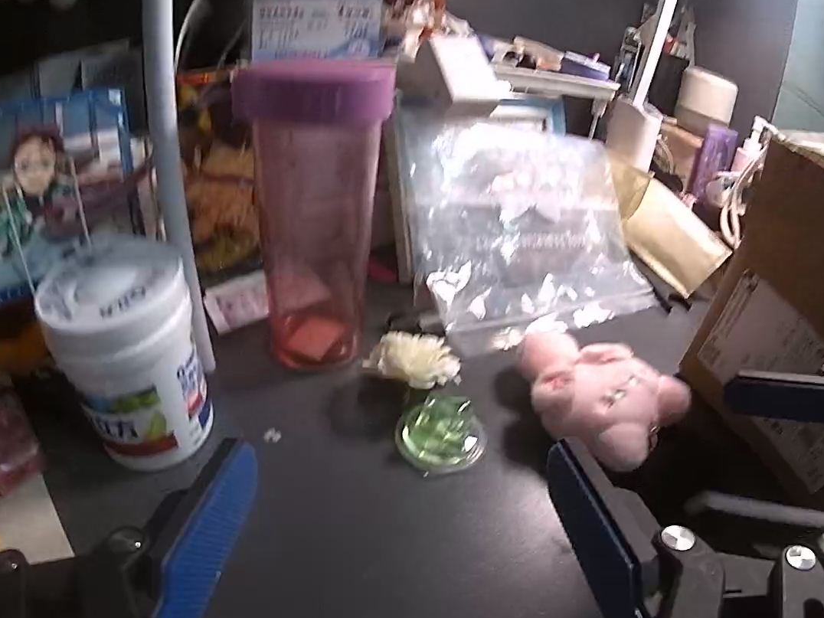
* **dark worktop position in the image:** 374,575
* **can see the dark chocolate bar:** false
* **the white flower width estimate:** 2 inches
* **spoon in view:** false
